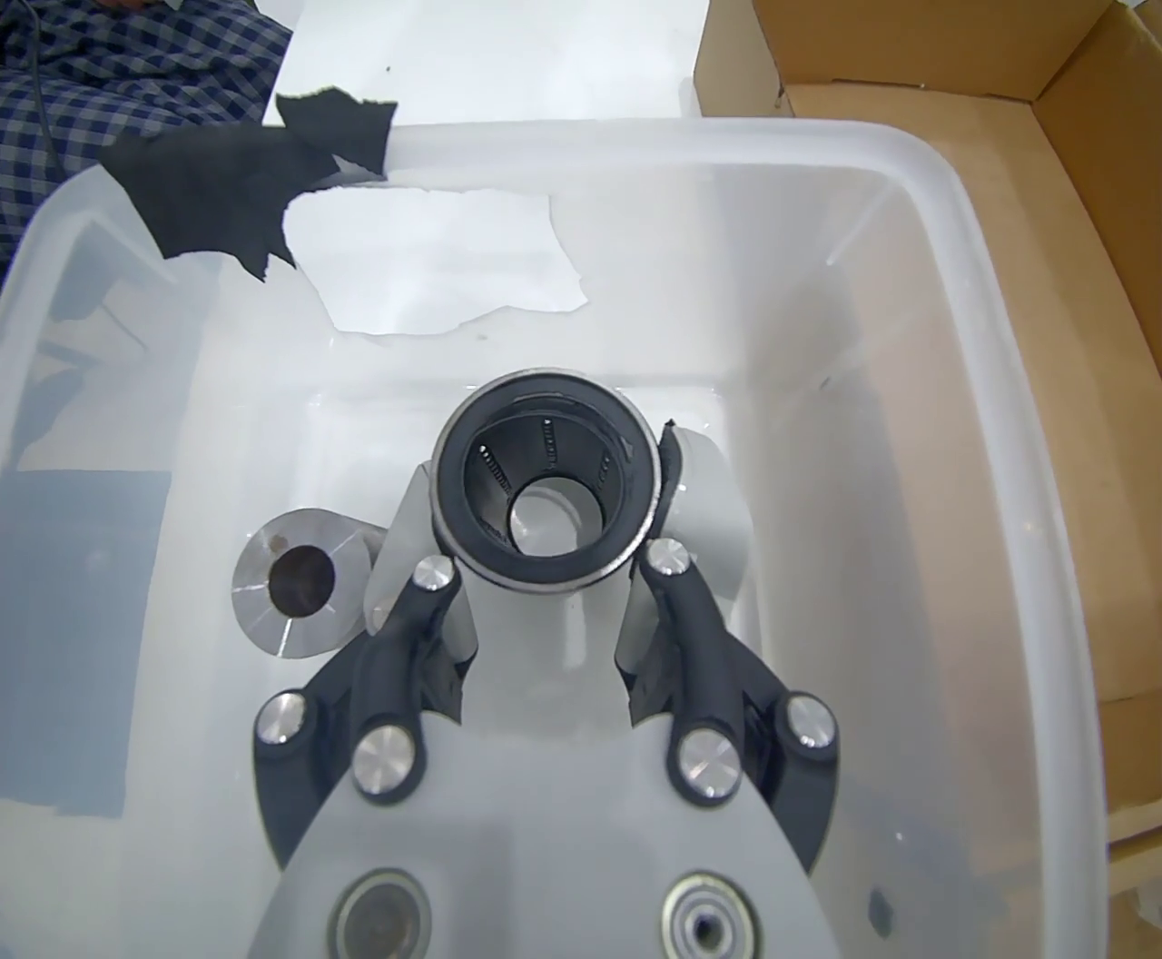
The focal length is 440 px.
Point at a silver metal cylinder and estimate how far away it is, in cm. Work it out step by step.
Pixel: (291, 582)
Edge pixels: (285, 657), (319, 508)
Size in the image = √((319 - 285)² + (657 - 508)²) = 153 px
True size ≈ 3.8 cm
Distance = focal length · true size / size in the image = 440 · 3.8 / 153 = 10.9 cm
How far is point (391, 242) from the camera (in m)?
0.105
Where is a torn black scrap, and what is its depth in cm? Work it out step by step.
Pixel: (228, 182)
Edge pixels: (245, 121), (277, 256)
Size in the image = √((277 - 245)² + (256 - 121)²) = 139 px
True size ≈ 2.9 cm
Distance = focal length · true size / size in the image = 440 · 2.9 / 139 = 9.2 cm
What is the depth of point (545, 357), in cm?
16.0
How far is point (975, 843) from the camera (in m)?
0.064
